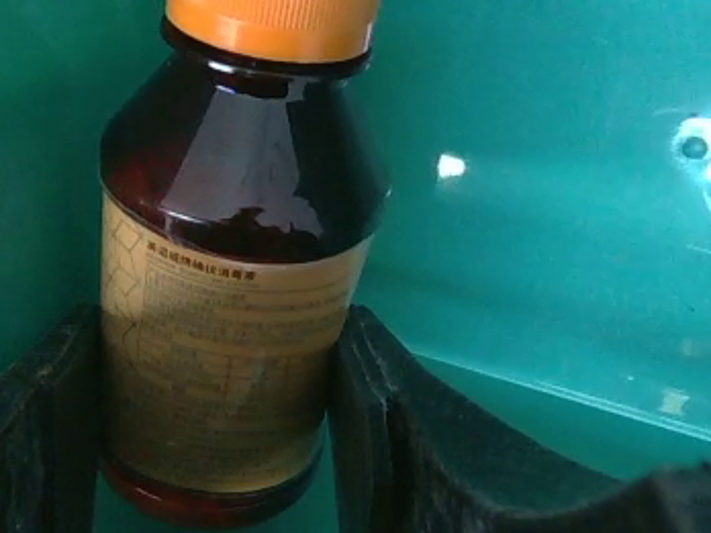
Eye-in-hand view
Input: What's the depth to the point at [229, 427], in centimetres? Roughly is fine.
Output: 12 cm.
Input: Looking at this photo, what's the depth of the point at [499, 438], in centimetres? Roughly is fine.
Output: It's about 9 cm away.
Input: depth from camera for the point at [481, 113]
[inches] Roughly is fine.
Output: It's roughly 7 in from the lens.
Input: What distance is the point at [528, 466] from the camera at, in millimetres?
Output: 78 mm from the camera.
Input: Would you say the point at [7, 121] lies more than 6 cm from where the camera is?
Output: yes
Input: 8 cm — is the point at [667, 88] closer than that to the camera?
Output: no
